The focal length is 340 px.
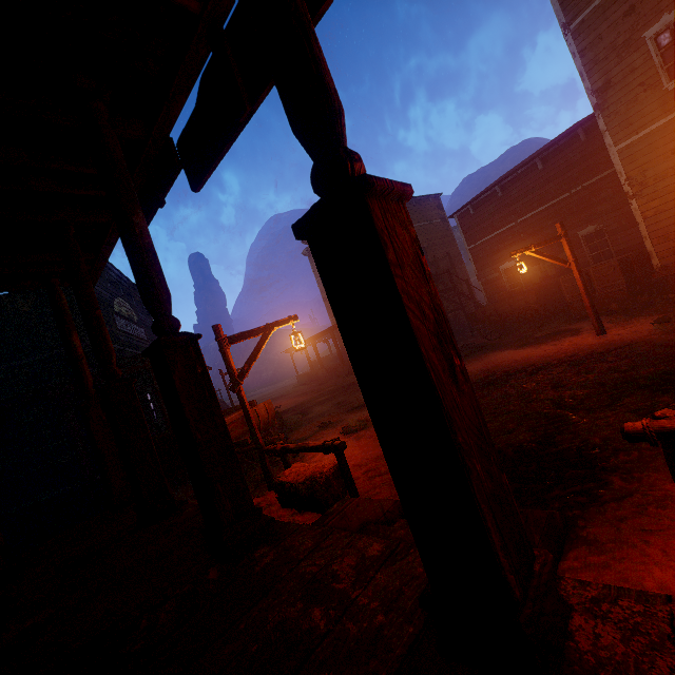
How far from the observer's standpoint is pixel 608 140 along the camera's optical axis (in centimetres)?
1041

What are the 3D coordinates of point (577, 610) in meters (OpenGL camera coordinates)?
(0.85, -0.97, -1.20)

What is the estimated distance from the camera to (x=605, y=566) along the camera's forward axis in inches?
96.4

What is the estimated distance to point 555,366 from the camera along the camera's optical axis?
8078 mm

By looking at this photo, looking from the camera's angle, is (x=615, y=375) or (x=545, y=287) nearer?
(x=615, y=375)

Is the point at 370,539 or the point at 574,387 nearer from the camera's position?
the point at 370,539

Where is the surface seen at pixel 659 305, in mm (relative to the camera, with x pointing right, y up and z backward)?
(9800, 978, -10266)

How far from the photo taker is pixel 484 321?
16.6 m

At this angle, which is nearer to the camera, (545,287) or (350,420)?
(350,420)

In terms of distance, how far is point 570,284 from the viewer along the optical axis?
13.3 m

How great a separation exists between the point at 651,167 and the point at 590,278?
13.7 ft

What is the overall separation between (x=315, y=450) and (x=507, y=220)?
1652 centimetres

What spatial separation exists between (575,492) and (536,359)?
692cm

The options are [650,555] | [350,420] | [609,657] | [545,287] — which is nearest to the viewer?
[609,657]

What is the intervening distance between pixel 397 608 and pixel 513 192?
18.7m

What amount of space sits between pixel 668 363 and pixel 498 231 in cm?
1331

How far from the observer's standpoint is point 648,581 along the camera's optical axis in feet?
7.25

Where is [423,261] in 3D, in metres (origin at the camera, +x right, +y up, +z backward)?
(0.32, 0.28, -1.24)

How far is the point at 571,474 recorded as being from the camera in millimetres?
3662

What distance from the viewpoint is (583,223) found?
14.1 m

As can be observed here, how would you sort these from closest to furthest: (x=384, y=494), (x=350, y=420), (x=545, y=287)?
(x=384, y=494), (x=350, y=420), (x=545, y=287)

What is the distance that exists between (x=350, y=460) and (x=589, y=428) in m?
3.93

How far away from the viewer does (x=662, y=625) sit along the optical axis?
3.45 ft
